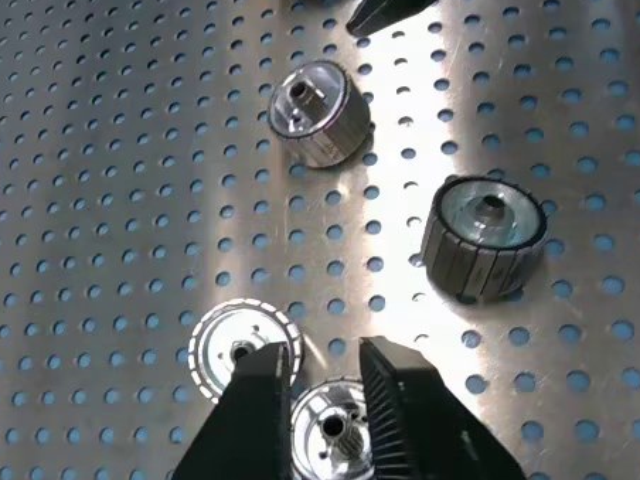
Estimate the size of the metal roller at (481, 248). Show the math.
True span ≈ 4.0 cm
Opposite edges: (469, 297), (498, 182)
Span in pixels = sqrt((498 - 469)^2 + (297 - 182)^2) = 119 px
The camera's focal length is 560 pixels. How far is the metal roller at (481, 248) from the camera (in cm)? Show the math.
Distance from the camera = focal length * true span / span in pixels = 560 * 4.0 / 119 = 18.8 cm
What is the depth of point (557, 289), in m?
0.187
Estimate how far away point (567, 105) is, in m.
0.208
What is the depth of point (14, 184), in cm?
30.4
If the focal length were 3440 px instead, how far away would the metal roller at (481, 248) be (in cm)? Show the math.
Distance from the camera = focal length * true span / span in pixels = 3440 * 4.0 / 119 = 115.6 cm
